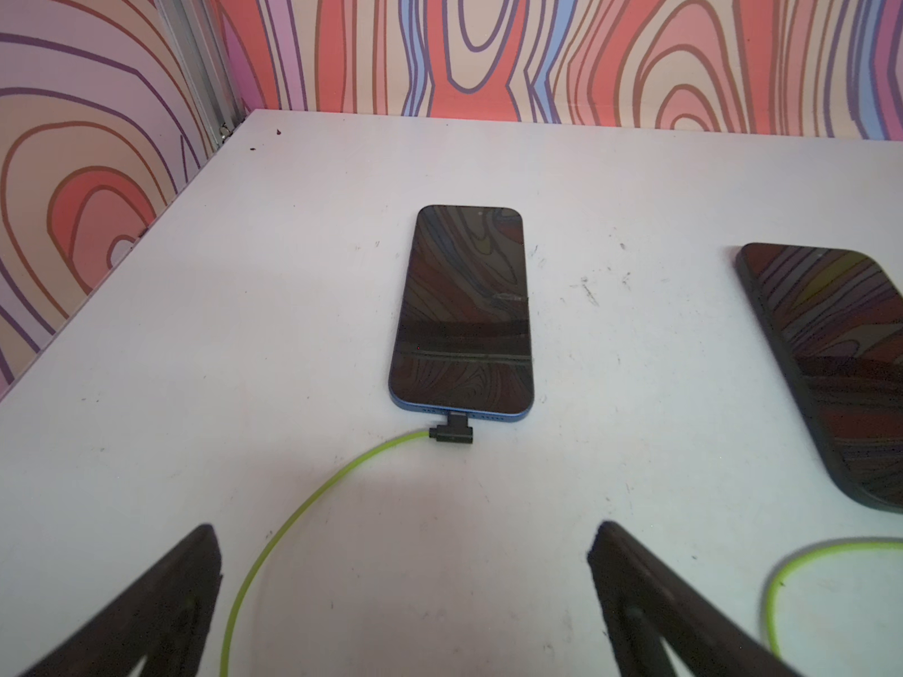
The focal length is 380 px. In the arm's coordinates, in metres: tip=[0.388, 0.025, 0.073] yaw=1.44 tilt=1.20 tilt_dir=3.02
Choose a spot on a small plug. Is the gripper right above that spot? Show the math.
Small plug: at (455, 431)
Spot straight below the gripper: (405, 593)
Gap right in the image ≈ 0.023 m
Gap up in the image ≈ 0.057 m
Image right, in the arm's axes = (cos(yaw), sin(yaw)) = (cos(1.44), sin(1.44)) = (0.130, 0.991)
Image up, in the arm's axes = (-sin(yaw), cos(yaw)) = (-0.991, 0.130)
Move = gap right · image right + gap up · image up = 0.023 · (0.130, 0.991) + 0.057 · (-0.991, 0.130) = (-0.053, 0.030) m
Target = tip + move = (0.388, 0.025) + (-0.053, 0.030) = (0.335, 0.055) m
Distance to move = √((-0.053)² + 0.030²) = 0.061 m
Lined up (within 0.02 m)? 0.061 ≥ 0.02, so no
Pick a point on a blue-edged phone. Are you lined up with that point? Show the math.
Blue-edged phone: at (463, 346)
Spot straight below the gripper: (405, 593)
Gap right in the image ≈ 0.030 m
Gap up in the image ≈ 0.101 m
Image right, in the arm's axes = (cos(yaw), sin(yaw)) = (cos(1.44), sin(1.44)) = (0.130, 0.991)
Image up, in the arm's axes = (-sin(yaw), cos(yaw)) = (-0.991, 0.130)
Move = gap right · image right + gap up · image up = 0.030 · (0.130, 0.991) + 0.101 · (-0.991, 0.130) = (-0.096, 0.043) m
Target = tip + move = (0.388, 0.025) + (-0.096, 0.043) = (0.292, 0.068) m
Distance to move = √((-0.096)² + 0.043²) = 0.105 m
Lined up (within 0.02 m)? 0.105 ≥ 0.02, so no
